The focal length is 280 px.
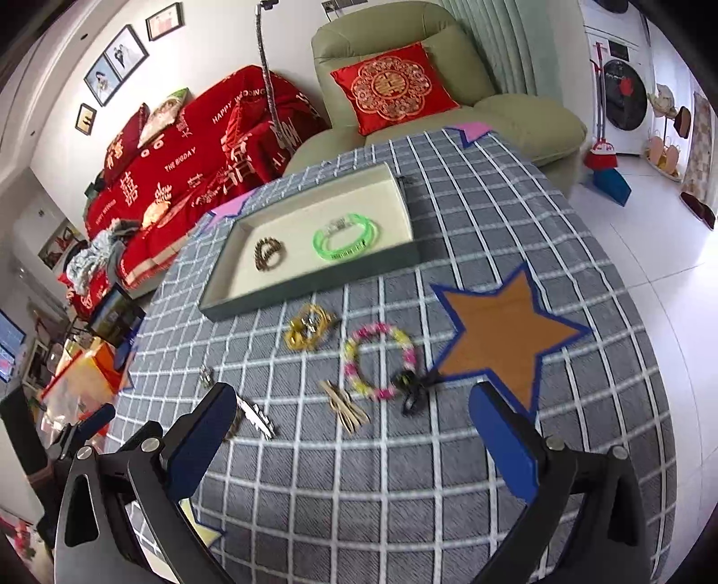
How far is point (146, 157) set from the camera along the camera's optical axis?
1.346 meters

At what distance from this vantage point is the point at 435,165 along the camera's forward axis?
0.393 meters

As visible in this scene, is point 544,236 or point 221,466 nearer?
point 221,466

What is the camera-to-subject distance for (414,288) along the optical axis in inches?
10.54

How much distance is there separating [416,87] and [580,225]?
912mm

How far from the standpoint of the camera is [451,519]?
0.459ft

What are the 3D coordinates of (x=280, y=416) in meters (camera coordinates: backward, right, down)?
(-0.237, -0.066, 0.101)

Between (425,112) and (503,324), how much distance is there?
95.4 centimetres

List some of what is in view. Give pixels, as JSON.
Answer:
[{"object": "green bangle", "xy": [348, 238]}]

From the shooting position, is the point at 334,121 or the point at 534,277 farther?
the point at 334,121

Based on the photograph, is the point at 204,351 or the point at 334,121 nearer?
the point at 204,351

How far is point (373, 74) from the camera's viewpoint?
79.6 centimetres

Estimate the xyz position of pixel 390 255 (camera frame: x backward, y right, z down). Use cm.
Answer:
(-27.1, 3.9, -5.1)

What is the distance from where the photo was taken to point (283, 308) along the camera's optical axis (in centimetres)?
31.8

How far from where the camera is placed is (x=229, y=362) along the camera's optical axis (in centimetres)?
30.0

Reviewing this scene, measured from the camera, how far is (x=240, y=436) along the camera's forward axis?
0.779ft

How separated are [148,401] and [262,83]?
1632mm

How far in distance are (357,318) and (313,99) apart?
1661 millimetres
